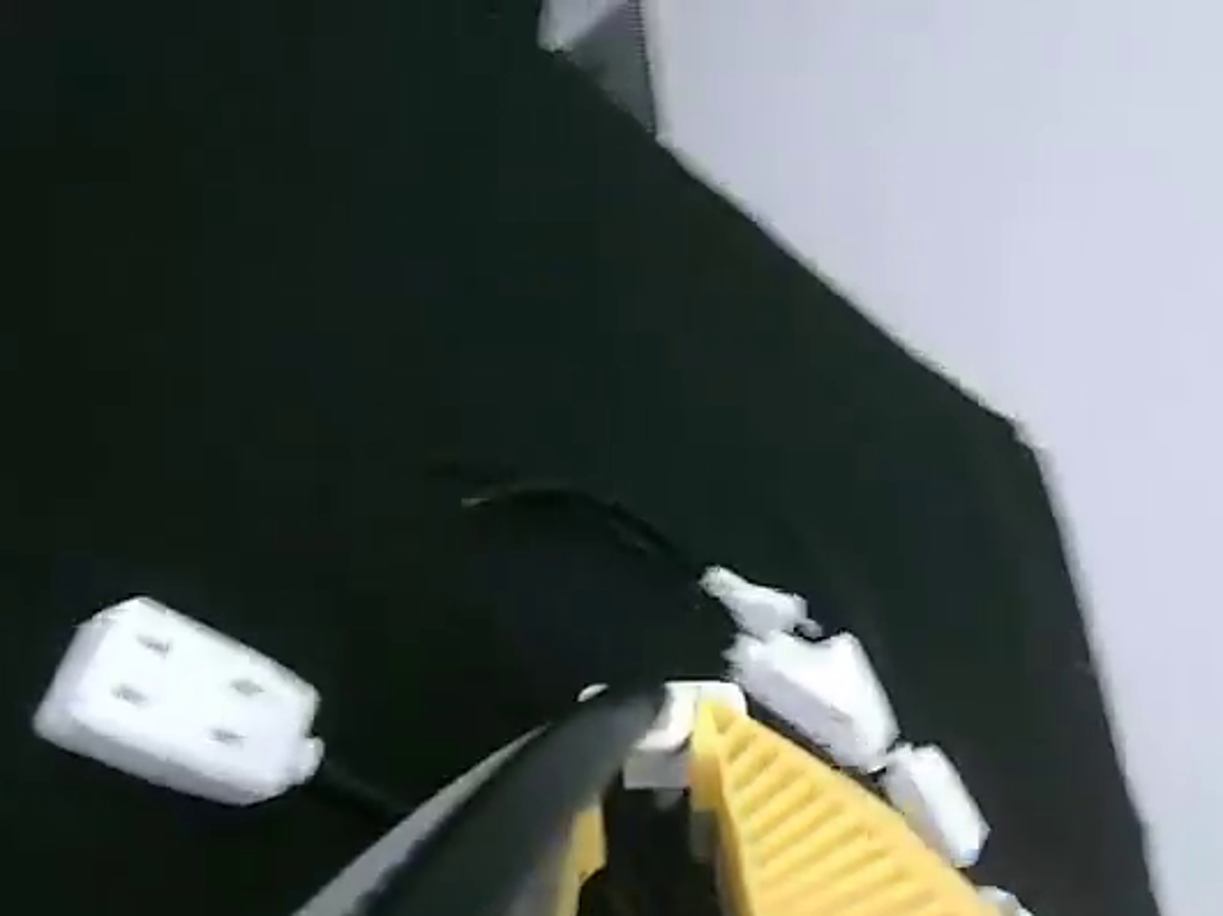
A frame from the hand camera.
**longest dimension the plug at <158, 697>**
approx. 6.1 cm

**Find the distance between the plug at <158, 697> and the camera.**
approx. 22.8 cm

